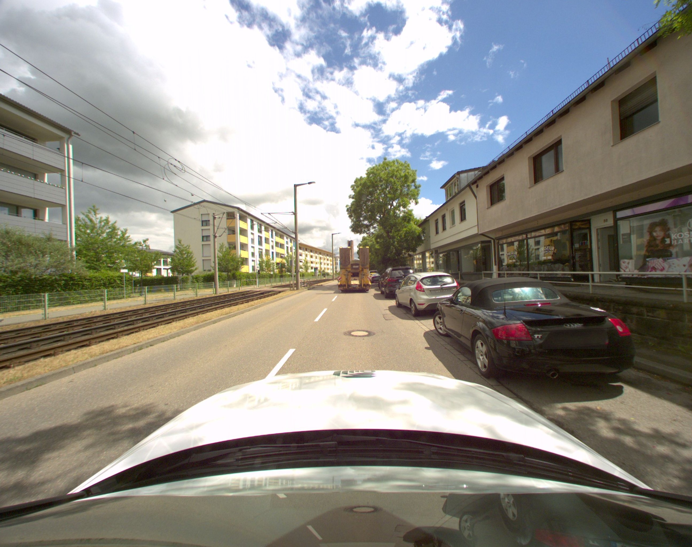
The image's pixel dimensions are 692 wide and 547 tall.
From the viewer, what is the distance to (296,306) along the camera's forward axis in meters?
12.2

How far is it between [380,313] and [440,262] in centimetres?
1802

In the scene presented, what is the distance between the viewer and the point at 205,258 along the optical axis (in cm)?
4652

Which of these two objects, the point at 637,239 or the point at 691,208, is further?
the point at 637,239

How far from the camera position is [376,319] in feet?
28.0

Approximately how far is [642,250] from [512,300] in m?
7.64

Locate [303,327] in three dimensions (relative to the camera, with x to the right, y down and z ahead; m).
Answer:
(-1.29, 1.52, 7.14)

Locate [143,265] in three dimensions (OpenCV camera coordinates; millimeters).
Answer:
(-17535, -535, 21934)

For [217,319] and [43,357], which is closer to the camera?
[43,357]

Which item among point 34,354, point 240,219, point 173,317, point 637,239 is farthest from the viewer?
point 240,219

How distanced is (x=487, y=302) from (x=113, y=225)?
33.4 metres

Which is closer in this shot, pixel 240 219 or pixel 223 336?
pixel 223 336

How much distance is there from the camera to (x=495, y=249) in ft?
51.4

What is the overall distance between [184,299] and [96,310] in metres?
6.17

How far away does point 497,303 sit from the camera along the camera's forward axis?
4023mm

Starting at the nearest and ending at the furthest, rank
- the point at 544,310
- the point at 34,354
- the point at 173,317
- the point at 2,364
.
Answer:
the point at 544,310
the point at 2,364
the point at 34,354
the point at 173,317

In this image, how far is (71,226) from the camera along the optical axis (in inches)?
809

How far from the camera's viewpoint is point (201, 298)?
2039 centimetres

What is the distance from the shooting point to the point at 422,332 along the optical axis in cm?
649

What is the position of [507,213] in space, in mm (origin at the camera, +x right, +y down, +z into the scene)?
(7685, -2852, 12681)

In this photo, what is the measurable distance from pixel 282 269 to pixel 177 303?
52.7 m

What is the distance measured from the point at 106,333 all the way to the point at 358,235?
85.7 feet

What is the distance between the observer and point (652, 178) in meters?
6.80
